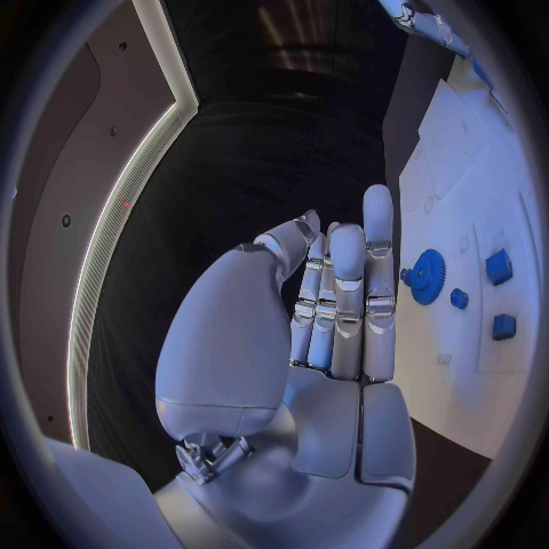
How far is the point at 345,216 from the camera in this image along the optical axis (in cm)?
55.3

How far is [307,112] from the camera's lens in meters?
0.707

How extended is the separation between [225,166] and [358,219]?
2.212 ft

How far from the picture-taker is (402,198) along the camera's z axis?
0.867 ft

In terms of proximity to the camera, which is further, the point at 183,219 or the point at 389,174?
the point at 183,219

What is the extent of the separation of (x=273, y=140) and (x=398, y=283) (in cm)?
77.3

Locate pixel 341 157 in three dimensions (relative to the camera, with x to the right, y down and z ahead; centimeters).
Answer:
(30.7, -44.6, 61.2)

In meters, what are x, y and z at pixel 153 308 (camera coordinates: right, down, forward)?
(-0.633, 0.139, 0.640)

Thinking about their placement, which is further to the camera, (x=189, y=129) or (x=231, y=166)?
(x=189, y=129)

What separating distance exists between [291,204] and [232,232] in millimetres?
260

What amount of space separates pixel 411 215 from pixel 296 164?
0.551m

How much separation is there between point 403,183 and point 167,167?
1.307m

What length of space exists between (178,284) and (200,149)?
0.700 m

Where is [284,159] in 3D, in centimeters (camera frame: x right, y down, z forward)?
(3.7, -43.7, 65.4)

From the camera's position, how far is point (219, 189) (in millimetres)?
686

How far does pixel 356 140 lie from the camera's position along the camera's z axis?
2.047ft

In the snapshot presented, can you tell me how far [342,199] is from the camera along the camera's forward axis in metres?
0.569

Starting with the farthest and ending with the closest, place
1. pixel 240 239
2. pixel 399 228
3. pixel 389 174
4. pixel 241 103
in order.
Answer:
pixel 241 103, pixel 240 239, pixel 389 174, pixel 399 228

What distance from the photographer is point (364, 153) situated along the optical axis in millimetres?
600

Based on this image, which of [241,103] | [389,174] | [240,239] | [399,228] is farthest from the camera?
[241,103]

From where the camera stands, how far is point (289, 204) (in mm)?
603

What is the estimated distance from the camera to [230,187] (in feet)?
2.215
